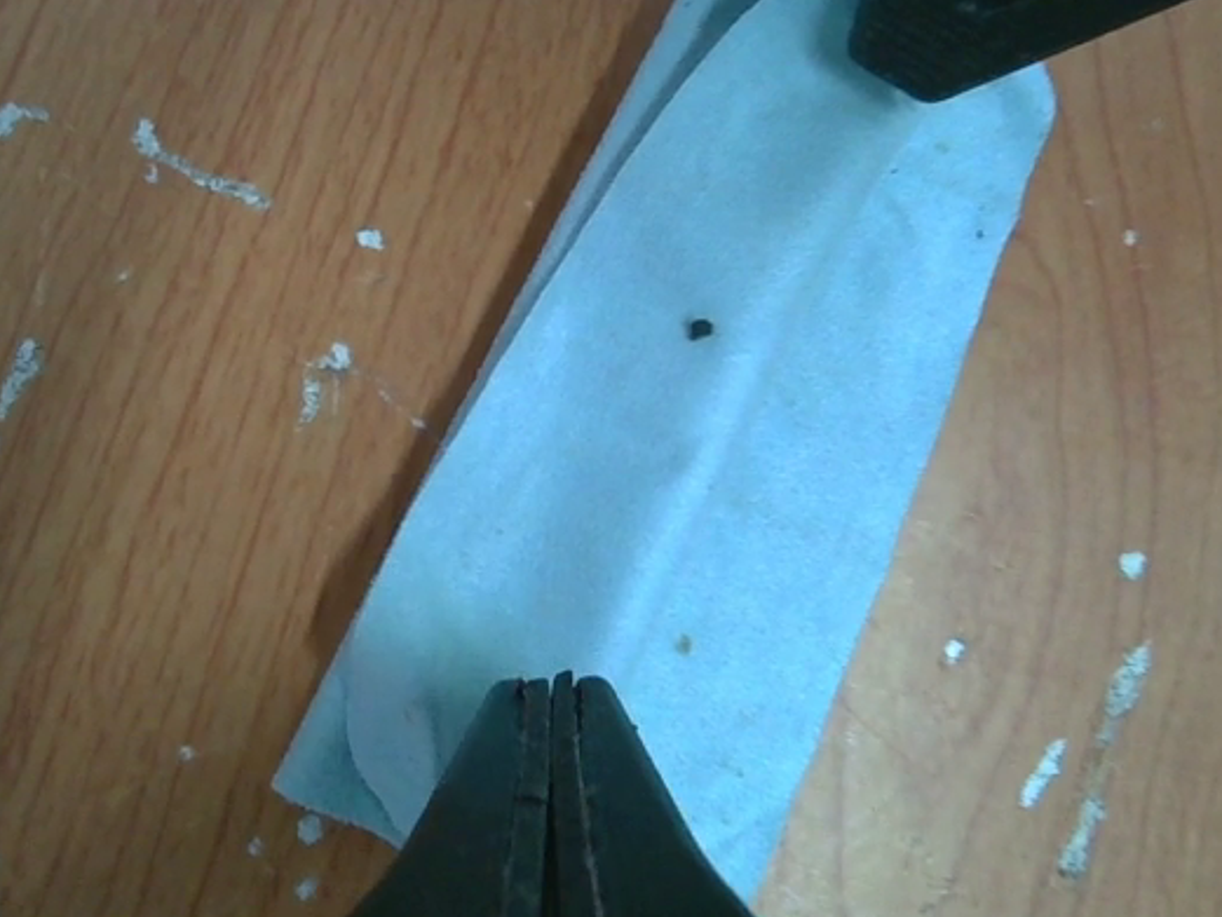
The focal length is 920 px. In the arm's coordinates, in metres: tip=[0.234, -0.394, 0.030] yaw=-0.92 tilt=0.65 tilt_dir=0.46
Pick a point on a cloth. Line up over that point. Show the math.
Cloth: at (653, 510)
Where the gripper would land: (546, 737)
Offset right in the image ≈ 0.015 m
Offset up in the image ≈ 0.025 m
Image right, in the arm's axes = (cos(yaw), sin(yaw)) = (cos(-0.92), sin(-0.92)) = (0.606, -0.796)
Image up, in the arm's axes = (-sin(yaw), cos(yaw)) = (0.796, 0.606)
Move = offset right · image right + offset up · image up = 0.015 · (0.606, -0.796) + 0.025 · (0.796, 0.606) = (0.029, 0.003) m
New position = tip + move = (0.234, -0.394) + (0.029, 0.003) = (0.263, -0.391) m
Distance to move = √(0.029² + 0.003²) = 0.029 m
Lined up before moving (within 0.02 m)? 0.029 ≥ 0.02, so no
